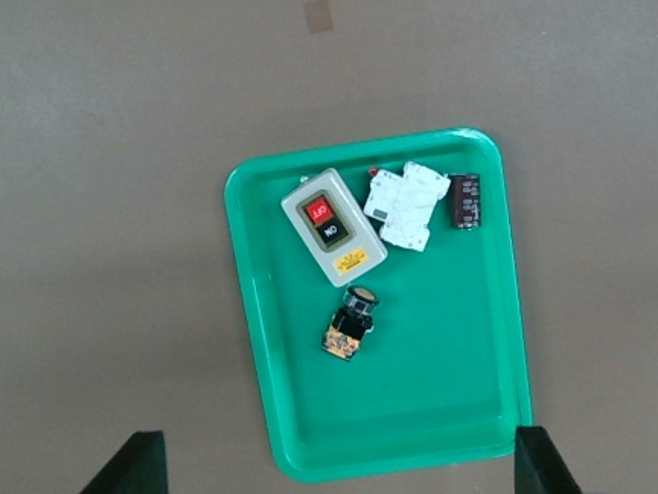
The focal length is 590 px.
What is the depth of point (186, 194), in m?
0.58
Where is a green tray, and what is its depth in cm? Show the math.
Pixel: (431, 392)
Edges: (358, 144), (405, 468)
Span in the image = sqrt((405 - 358)^2 + (468 - 144)^2) = 327 px
Physical span ≈ 32.8 cm
Depth = focal length * physical span / span in the image = 590 * 32.8 / 327 = 59.2 cm
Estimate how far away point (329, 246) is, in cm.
53.8
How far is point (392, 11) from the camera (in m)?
0.56
